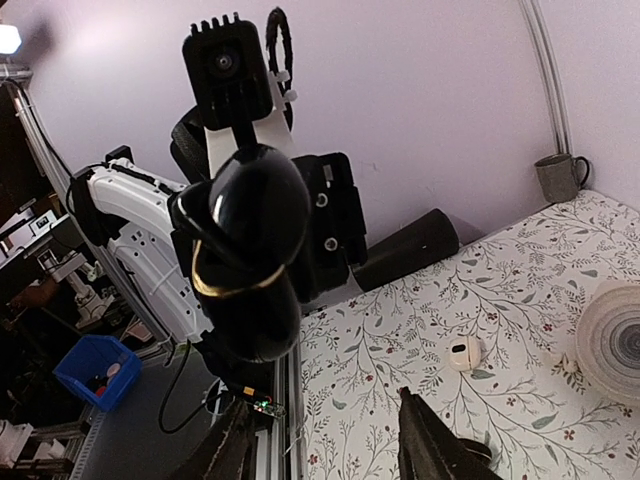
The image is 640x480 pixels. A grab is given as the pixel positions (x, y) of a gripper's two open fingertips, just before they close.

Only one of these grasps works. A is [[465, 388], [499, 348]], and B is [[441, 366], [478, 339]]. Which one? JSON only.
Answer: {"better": "B", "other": "misses"}

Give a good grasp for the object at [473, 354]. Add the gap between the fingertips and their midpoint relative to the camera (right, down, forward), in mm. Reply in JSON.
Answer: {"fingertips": [[444, 358], [488, 354]], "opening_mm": 63, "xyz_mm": [196, 161, 417]}

